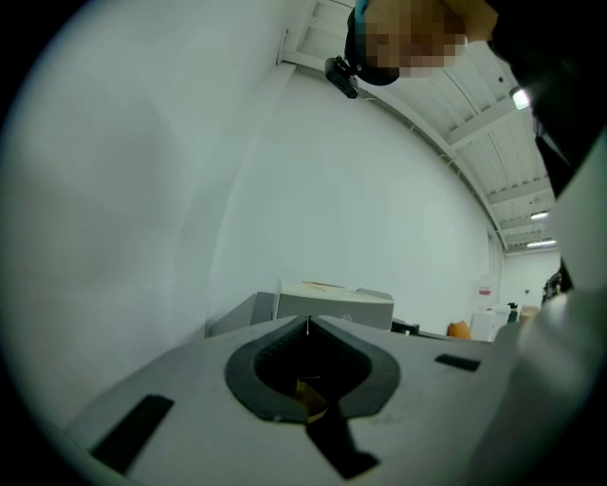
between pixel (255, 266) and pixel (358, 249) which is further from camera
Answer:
Pixel (358, 249)
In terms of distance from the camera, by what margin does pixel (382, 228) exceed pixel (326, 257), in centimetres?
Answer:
10.2 cm
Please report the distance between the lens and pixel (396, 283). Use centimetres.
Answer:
68.4 cm
